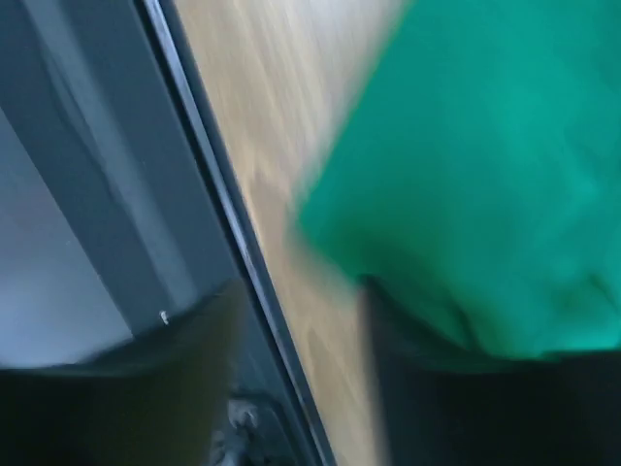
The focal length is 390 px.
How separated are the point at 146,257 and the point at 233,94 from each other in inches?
5.17

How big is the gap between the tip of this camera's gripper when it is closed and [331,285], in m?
0.080

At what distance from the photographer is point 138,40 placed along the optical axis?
183mm

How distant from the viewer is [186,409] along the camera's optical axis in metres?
0.081

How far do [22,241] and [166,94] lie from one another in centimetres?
18.5

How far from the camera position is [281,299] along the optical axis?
0.244m

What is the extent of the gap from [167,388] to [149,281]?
0.214 metres

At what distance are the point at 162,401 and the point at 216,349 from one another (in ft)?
0.120

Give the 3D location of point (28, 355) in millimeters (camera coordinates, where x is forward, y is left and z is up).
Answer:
(359, 269, -114)

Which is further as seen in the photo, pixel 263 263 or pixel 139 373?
pixel 263 263

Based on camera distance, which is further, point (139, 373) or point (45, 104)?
point (45, 104)

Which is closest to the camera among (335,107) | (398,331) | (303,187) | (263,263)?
(398,331)

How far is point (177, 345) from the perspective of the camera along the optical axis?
83mm

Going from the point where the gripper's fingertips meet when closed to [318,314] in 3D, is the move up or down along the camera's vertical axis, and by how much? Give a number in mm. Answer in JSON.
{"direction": "down", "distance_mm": 30}

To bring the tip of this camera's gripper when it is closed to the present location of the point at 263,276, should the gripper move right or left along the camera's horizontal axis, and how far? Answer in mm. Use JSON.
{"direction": "left", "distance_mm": 25}

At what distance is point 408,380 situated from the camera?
0.067 meters

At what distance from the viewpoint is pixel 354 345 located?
0.809 ft

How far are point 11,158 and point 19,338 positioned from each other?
203 mm

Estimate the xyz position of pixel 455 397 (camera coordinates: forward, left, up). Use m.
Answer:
(0.047, -0.018, -0.020)

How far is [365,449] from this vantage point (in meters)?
0.303

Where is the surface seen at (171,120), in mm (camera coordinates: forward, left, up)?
(200, 74, 60)

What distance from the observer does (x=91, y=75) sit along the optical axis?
19.8 centimetres

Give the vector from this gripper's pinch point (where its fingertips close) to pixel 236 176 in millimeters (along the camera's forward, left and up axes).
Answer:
(58, 36, 51)

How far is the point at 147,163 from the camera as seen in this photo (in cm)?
21.7

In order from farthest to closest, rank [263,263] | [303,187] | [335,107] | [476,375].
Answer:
[263,263]
[303,187]
[335,107]
[476,375]

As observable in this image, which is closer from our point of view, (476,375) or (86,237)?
(476,375)

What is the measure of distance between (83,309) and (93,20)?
0.219 metres
